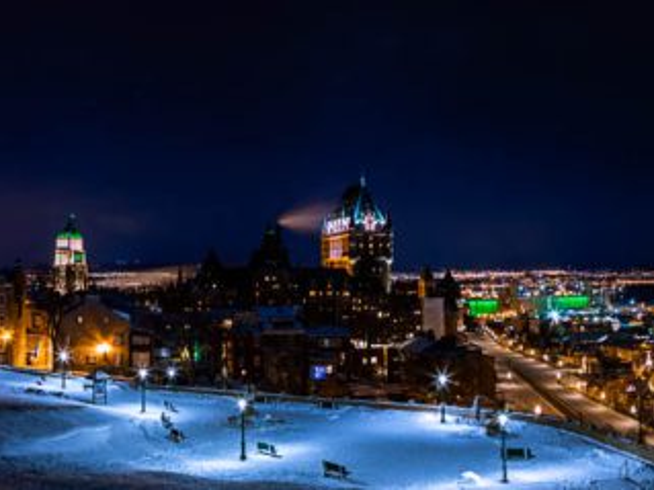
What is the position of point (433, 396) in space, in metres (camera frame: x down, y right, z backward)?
(13.96, 9.80, -78.67)

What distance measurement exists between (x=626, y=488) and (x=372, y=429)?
51.0ft

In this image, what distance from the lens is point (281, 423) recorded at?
4513cm

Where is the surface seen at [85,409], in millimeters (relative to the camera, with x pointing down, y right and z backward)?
(8775, -12944, -45549)

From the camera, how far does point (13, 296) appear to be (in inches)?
3083

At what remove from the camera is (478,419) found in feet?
151

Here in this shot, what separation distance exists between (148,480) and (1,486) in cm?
593

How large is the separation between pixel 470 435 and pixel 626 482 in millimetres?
11007

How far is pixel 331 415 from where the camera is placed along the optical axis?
48.0 m

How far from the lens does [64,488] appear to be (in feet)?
83.9

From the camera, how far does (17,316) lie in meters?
78.5

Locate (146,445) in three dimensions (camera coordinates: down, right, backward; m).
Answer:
(9.14, -8.21, -38.76)

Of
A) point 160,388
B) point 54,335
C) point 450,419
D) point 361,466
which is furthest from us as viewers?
point 54,335

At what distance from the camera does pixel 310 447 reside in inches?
1544

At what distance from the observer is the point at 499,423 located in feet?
138

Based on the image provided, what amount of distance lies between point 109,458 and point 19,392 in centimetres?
1720

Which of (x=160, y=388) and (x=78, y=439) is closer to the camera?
(x=78, y=439)

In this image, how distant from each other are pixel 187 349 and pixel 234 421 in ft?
116

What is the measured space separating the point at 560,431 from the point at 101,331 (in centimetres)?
4531

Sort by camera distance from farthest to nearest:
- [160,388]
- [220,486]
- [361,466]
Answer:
[160,388] > [361,466] > [220,486]

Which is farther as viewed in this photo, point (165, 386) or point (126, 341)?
point (126, 341)

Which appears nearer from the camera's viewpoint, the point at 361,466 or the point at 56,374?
the point at 361,466

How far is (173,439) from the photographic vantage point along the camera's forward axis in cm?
4005
